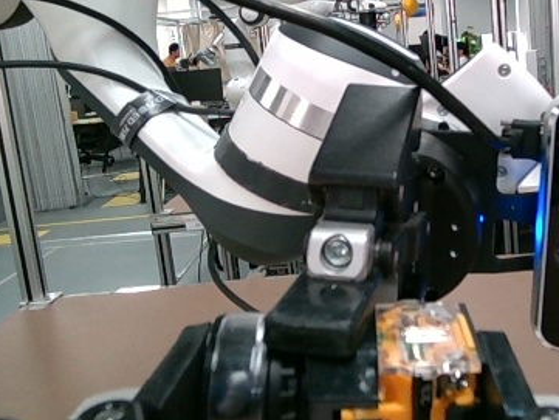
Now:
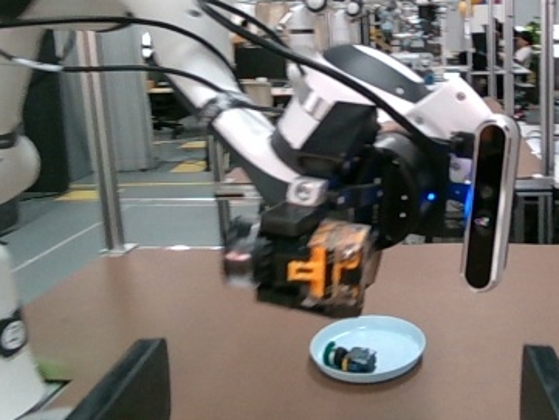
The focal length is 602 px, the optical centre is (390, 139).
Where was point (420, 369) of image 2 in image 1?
hidden
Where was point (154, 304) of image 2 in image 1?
[84, 364]
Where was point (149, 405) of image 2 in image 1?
on the gripper
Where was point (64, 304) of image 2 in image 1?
out of view
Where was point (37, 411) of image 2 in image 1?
out of view
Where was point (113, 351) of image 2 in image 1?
out of view
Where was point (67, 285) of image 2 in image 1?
out of view
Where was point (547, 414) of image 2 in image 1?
on the gripper
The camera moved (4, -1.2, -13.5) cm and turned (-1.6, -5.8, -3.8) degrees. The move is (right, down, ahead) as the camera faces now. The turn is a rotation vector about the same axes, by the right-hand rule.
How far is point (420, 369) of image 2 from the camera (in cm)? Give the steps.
Same point in image 1: hidden, so can't triangulate
Depth by eye ≈ 92.0 cm
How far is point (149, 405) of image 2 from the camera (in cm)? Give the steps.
Same point in image 1: it moves with the camera, so can't triangulate
Depth by eye ≈ 13.7 cm
